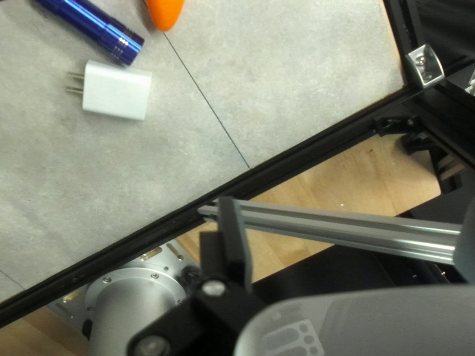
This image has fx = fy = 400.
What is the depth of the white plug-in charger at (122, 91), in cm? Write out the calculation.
Real span ~ 5.2 cm
Edge pixels: (83, 84), (148, 96)
Span in the image = sqrt((148 - 83)**2 + (96 - 84)**2) = 66 px
Depth = focal length * real span / span in the image = 400 * 5.2 / 66 = 31.5 cm
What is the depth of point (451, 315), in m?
0.08
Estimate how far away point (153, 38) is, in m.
0.33
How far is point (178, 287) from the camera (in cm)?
50.2
